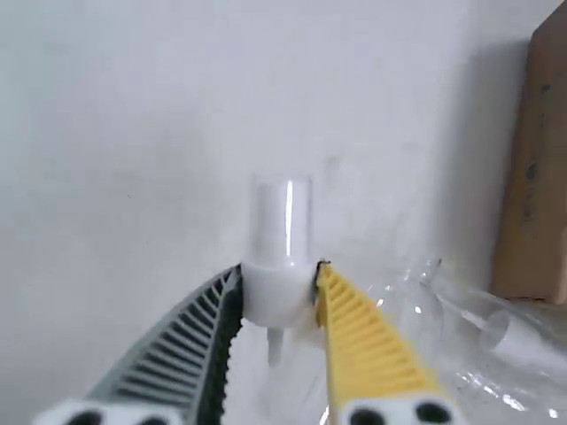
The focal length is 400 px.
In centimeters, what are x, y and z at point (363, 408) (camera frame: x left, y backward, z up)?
(-1.5, -7.7, -3.8)

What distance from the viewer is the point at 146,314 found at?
0.20m

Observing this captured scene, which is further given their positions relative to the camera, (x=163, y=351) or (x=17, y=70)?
(x=17, y=70)

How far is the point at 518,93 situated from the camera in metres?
0.23

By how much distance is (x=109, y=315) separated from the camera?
0.671ft

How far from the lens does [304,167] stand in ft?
0.72

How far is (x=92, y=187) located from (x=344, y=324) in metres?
0.17

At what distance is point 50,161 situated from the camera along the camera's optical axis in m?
0.22

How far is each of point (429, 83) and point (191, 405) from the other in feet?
0.69

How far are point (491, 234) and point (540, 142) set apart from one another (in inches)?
2.02

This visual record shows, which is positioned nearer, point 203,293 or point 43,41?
point 203,293

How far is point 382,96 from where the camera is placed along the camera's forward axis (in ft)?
0.74

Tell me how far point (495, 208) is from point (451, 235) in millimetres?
29

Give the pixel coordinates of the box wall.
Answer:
(536,169)

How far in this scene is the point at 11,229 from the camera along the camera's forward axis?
0.21 meters

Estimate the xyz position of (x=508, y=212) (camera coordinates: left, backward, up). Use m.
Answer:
(-0.117, -0.209, 0.001)

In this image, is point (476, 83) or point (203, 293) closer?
point (203, 293)

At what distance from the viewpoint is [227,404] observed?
0.20 metres
